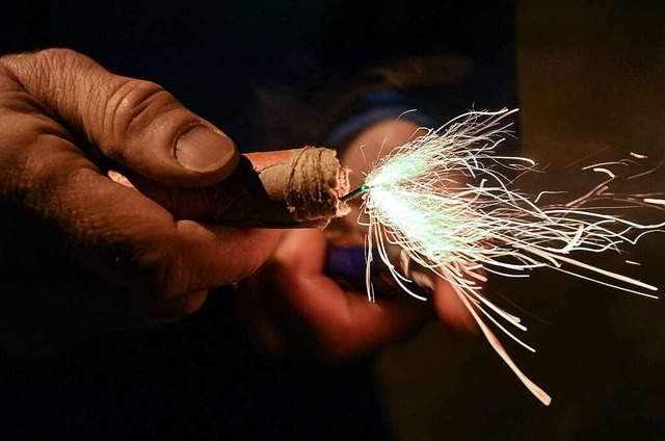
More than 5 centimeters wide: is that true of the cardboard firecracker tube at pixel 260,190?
No.
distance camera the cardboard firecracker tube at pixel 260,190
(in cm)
About 20.9 centimeters.
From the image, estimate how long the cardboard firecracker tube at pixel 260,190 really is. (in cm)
About 6.7 centimeters.
